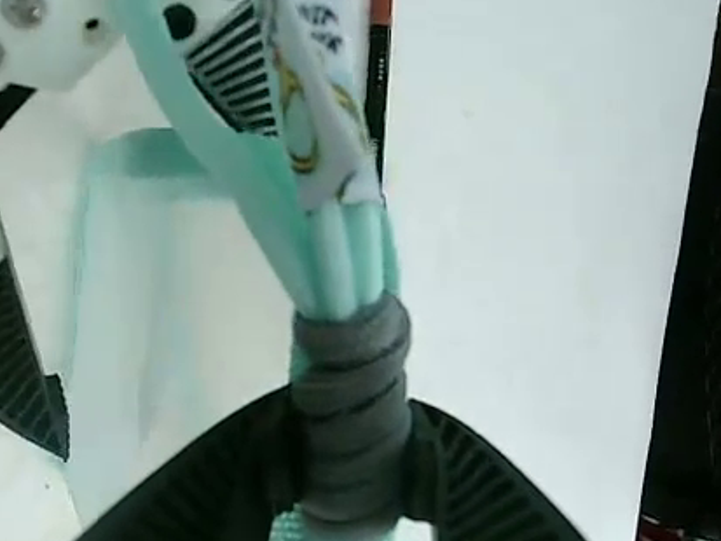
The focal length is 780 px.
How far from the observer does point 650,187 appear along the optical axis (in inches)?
13.74

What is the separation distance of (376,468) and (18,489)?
0.196 m

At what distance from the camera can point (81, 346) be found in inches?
10.65

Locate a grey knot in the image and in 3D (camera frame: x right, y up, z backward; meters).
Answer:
(350, 344), at (-0.002, -0.011, -0.117)

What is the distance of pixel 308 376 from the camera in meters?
0.119

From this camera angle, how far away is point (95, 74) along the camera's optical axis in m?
0.256

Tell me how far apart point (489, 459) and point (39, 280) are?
0.635 feet

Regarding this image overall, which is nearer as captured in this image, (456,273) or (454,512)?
(454,512)

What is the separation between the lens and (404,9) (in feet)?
0.943

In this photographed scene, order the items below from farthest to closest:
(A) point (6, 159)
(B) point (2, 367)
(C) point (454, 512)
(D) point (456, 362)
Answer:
(D) point (456, 362) > (A) point (6, 159) > (B) point (2, 367) > (C) point (454, 512)

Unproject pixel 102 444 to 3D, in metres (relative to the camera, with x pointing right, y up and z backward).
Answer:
(-0.092, -0.062, -0.280)

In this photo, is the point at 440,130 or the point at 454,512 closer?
the point at 454,512

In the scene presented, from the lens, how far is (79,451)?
278 millimetres

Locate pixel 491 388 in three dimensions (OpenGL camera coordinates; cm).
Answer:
(5.7, -5.2, -34.3)

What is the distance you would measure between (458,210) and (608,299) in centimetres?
9.2

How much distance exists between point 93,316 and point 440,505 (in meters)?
0.195

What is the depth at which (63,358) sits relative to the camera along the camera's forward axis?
269 mm

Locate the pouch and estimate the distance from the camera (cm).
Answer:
[142,337], 27.8 cm

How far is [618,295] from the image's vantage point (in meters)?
0.357
